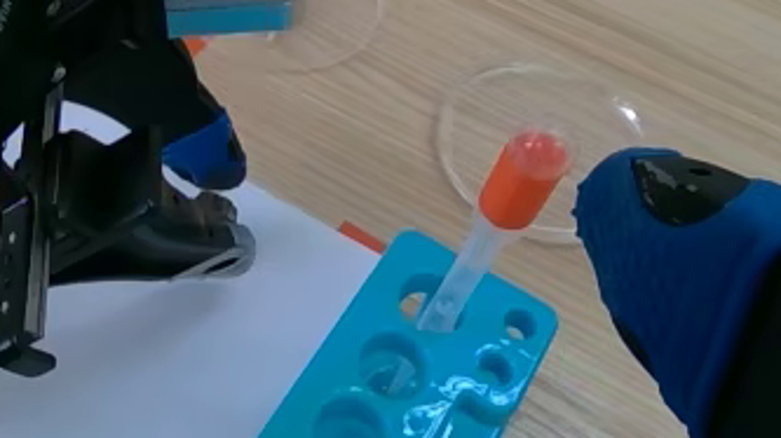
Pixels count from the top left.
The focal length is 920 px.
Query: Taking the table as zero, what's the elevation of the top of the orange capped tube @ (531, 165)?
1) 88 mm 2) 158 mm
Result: 2
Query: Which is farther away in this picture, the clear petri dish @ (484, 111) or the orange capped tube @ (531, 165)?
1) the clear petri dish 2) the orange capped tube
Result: 1
